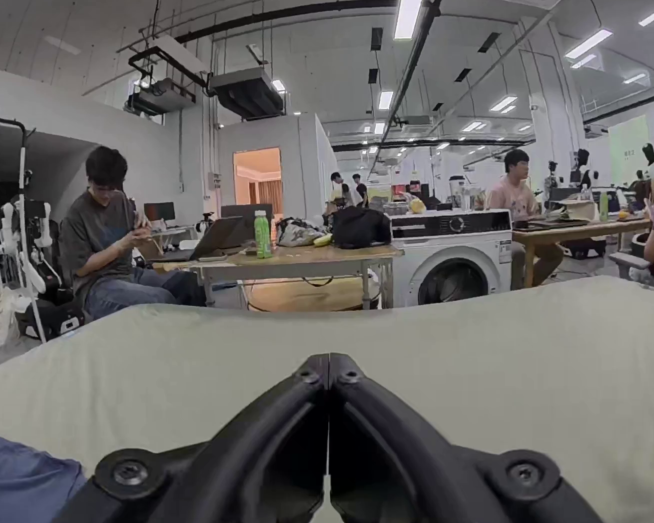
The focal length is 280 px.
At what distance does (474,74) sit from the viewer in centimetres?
645.9

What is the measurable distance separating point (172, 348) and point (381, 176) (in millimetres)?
7711

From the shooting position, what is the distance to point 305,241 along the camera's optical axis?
126.8cm

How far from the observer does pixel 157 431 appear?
0.350 meters

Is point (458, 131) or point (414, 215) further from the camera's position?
point (458, 131)

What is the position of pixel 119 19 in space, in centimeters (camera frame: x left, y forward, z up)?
(412.1, 312.0, 459.8)

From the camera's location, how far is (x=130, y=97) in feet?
13.124

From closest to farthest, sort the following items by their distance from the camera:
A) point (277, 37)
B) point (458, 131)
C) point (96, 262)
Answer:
point (96, 262), point (277, 37), point (458, 131)

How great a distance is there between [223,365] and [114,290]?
35.83 inches

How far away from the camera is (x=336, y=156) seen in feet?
25.283

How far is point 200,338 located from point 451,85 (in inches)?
366.62

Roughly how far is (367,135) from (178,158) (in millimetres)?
5265

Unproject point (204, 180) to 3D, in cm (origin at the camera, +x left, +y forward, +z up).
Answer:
(261.0, 548.2, 168.1)

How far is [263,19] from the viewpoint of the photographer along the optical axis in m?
2.887

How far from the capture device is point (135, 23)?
11.042 ft

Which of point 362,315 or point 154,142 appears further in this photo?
point 154,142

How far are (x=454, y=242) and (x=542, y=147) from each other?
243.80 inches

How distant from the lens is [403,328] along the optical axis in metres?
0.749

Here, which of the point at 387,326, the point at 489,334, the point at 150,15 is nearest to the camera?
the point at 489,334

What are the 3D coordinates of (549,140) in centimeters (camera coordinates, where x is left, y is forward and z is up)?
(-490.7, 459.1, 249.1)

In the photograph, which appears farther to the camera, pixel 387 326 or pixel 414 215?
pixel 414 215

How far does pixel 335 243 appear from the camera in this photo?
3.953 ft

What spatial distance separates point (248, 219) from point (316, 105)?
736.8cm
